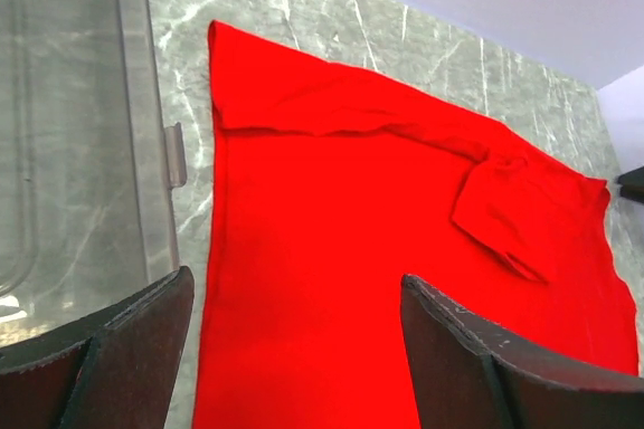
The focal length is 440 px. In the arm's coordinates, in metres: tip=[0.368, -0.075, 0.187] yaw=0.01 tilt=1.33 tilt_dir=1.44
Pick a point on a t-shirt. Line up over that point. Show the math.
T-shirt: at (357, 182)
Where the gripper would land: (168, 346)
Offset right in the image ~ 0.150 m
Offset up in the image ~ 0.165 m
Image right, in the arm's axes = (cos(yaw), sin(yaw)) = (cos(0.01), sin(0.01)) = (1.000, 0.010)
Image up, in the arm's axes = (-sin(yaw), cos(yaw)) = (-0.010, 1.000)
Move = offset right * image right + offset up * image up = 0.150 * (1.000, 0.010) + 0.165 * (-0.010, 1.000) = (0.148, 0.167) m
Target = tip + move = (0.368, -0.075) + (0.148, 0.167) = (0.516, 0.092) m
Distance to move = sqrt(0.148**2 + 0.167**2) = 0.223 m
Lined up before the move (within 0.02 m)? 0.223 >= 0.02, so no
